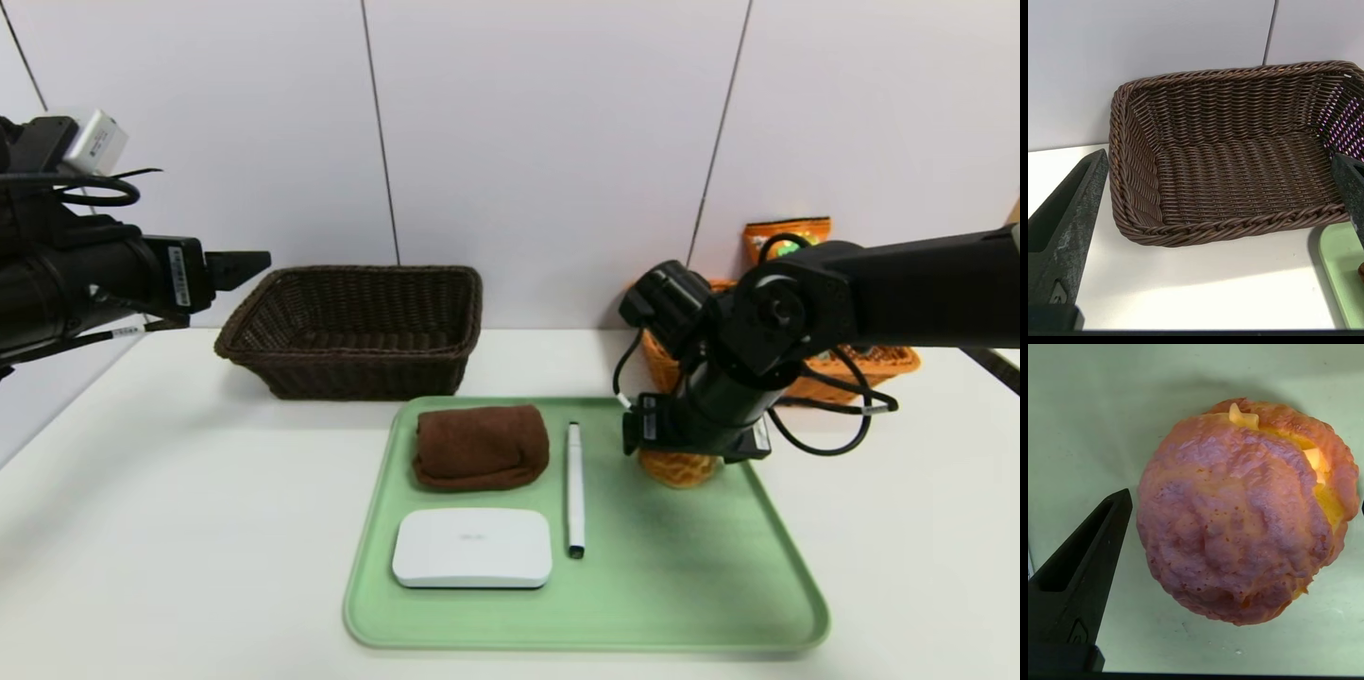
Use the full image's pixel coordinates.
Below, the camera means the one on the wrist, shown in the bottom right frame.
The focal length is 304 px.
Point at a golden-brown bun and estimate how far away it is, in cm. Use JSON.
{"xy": [1241, 521], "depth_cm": 7.3}
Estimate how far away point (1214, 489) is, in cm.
7.3
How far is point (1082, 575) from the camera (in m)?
0.077
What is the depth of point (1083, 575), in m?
0.077
